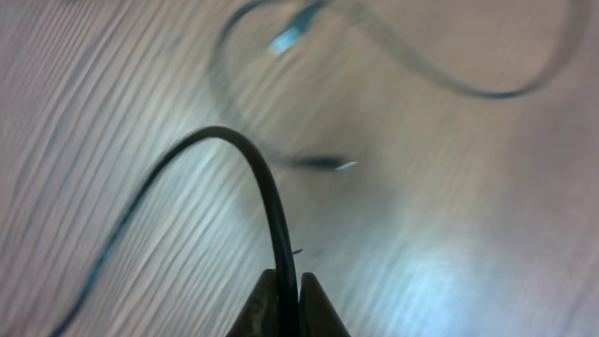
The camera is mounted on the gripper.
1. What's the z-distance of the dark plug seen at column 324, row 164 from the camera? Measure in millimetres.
284
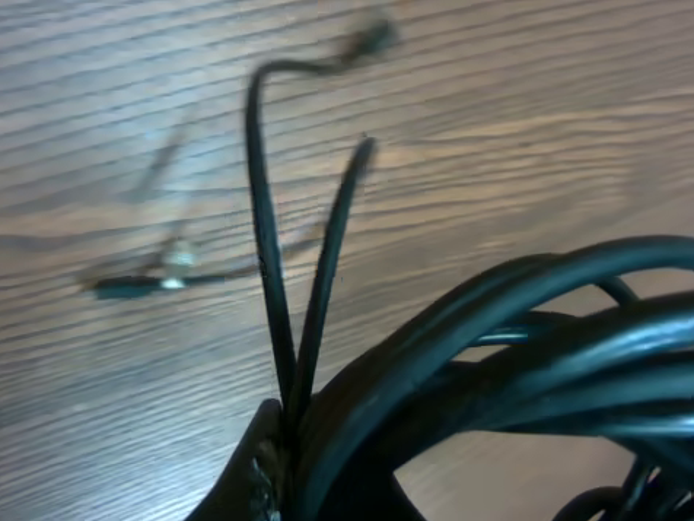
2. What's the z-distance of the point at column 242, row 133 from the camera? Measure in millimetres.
213
